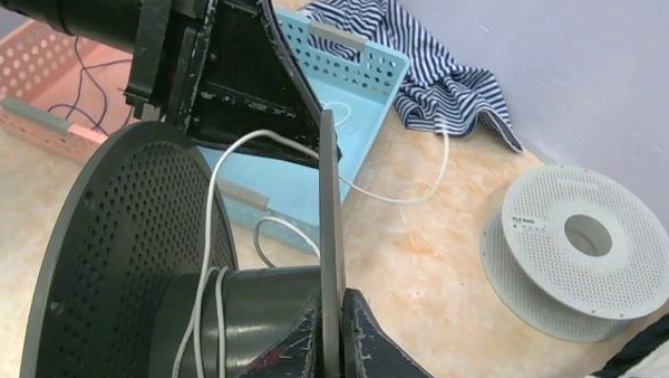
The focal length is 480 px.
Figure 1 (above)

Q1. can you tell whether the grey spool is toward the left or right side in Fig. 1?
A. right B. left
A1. A

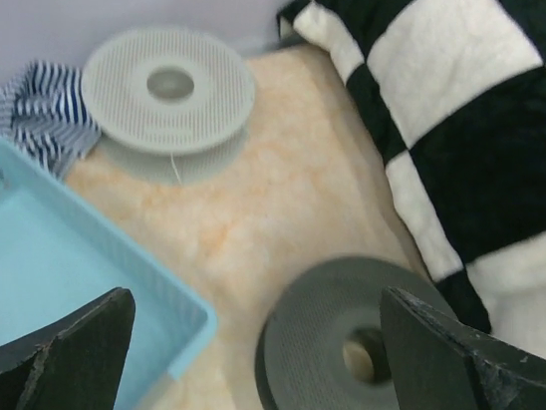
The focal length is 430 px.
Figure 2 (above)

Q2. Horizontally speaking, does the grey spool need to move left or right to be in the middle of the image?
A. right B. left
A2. A

